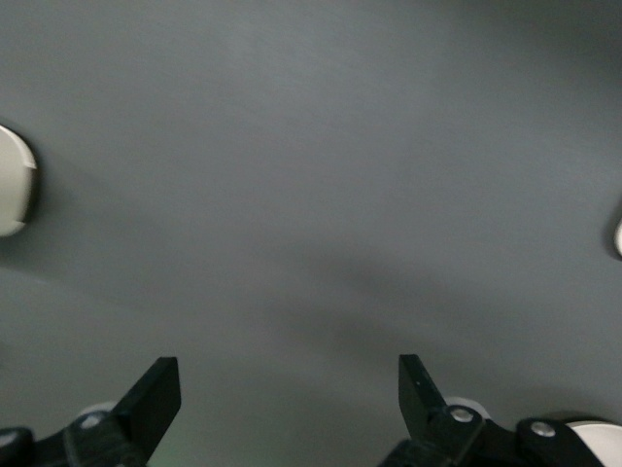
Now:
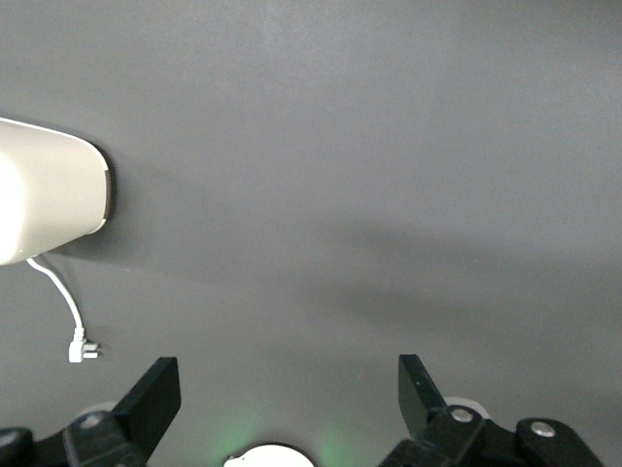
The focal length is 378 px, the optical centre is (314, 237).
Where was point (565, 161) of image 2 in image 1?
[526, 234]
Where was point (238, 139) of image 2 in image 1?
[187, 158]
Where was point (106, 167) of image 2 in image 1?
[30, 164]
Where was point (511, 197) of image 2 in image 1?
[469, 264]
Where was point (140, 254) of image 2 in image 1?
[58, 266]
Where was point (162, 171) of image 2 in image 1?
[97, 179]
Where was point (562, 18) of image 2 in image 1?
[538, 92]
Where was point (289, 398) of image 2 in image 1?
[207, 446]
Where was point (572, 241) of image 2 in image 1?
[524, 317]
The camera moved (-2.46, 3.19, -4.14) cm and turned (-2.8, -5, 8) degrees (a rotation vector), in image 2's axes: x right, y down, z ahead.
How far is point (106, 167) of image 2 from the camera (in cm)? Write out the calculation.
Same point in image 1: (30, 164)
Lens distortion: small
Without the rotation = (30, 164) rotated by (2.8, 5, -8) degrees = (68, 186)
Parallax in x = 68 - 106 = -38 px
Pixels from centre = 68 - 314 = -246 px
Depth = (focal length * move right - pixels from centre * move ahead) / parallax = (378 * (-2.46) - (-246) * (-4.14)) / (-38) = (-929.88 - 1018.44) / (-38) = -1948.32 / (-38) = 51.3 cm
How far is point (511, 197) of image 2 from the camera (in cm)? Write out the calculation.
Same point in image 1: (469, 264)
Lens distortion: small
Without the rotation = (469, 264) rotated by (2.8, 5, -8) degrees = (510, 221)
Parallax in y = 221 - 197 = 24 px
Pixels from centre = 221 - 237 = -16 px
Depth = (focal length * move down - pixels from centre * move ahead) / parallax = (378 * 3.19 - (-16) * (-4.14)) / 24 = (1205.82 - 66.24) / 24 = 1139.58 / 24 = 47.5 cm
